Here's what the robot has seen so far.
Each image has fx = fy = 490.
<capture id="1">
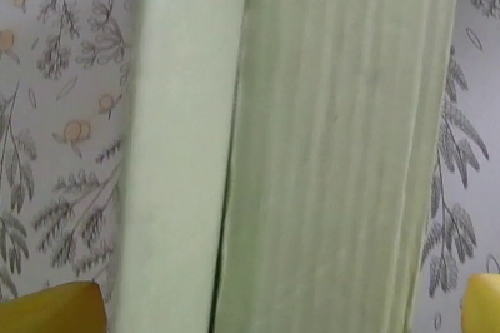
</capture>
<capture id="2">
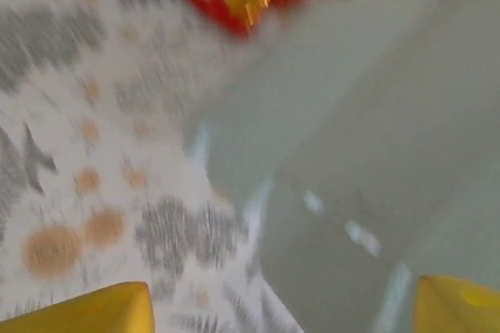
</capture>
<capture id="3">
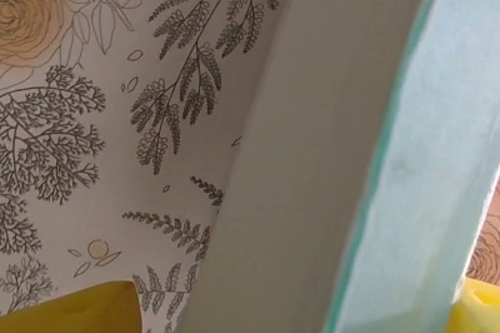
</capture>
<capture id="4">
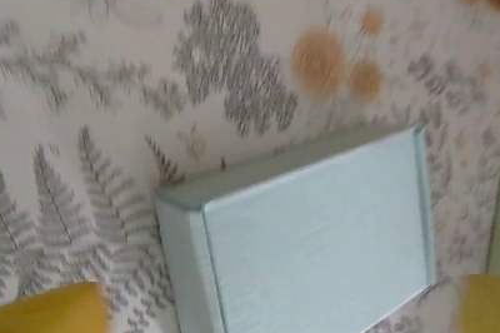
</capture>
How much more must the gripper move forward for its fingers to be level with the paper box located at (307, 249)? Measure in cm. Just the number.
11.7
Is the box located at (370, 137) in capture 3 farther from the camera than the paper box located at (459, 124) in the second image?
No.
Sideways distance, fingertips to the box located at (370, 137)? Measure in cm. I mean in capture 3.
right 1.3
